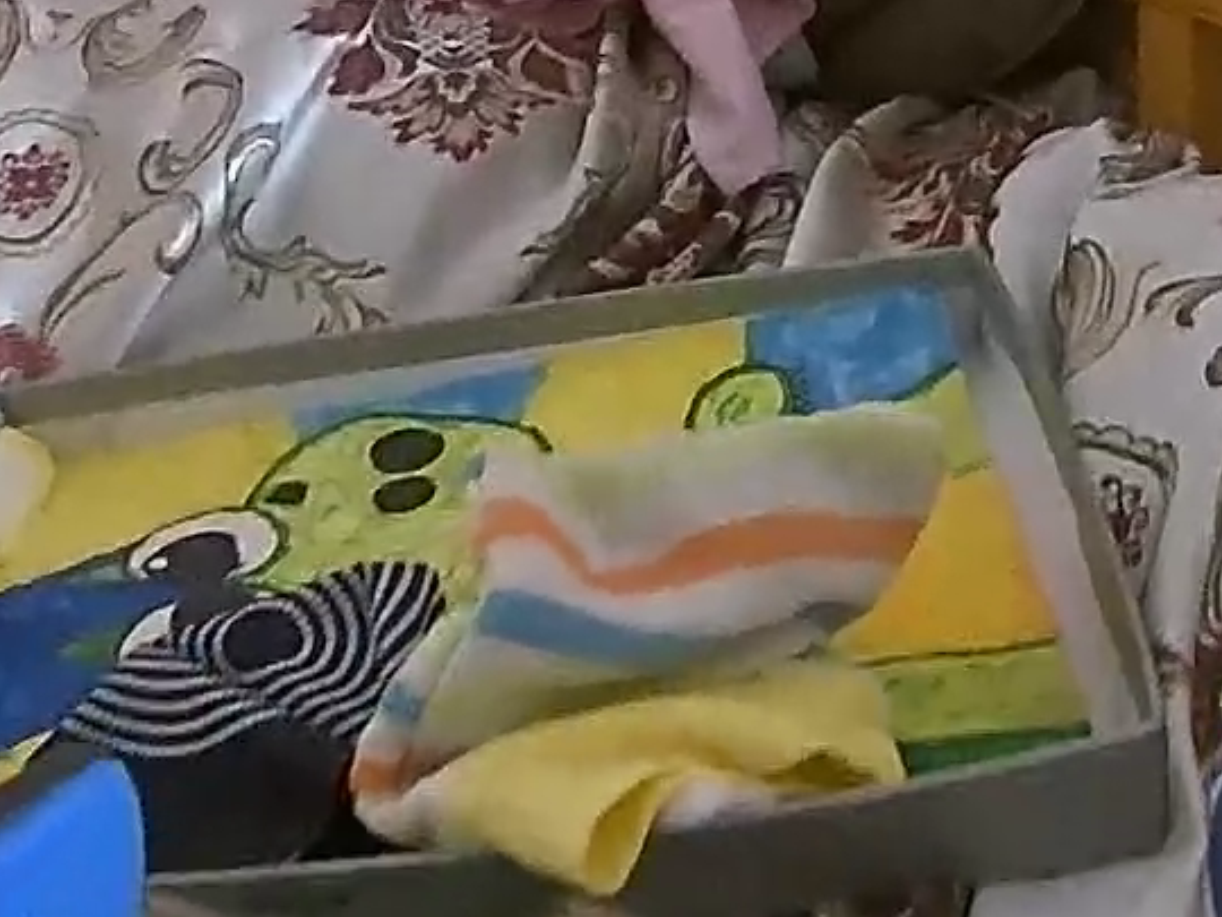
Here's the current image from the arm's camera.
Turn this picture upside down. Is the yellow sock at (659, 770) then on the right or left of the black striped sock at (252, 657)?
Left.

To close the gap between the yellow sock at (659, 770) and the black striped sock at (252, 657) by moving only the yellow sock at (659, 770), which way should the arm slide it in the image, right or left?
Left.

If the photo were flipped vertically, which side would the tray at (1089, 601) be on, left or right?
Right.

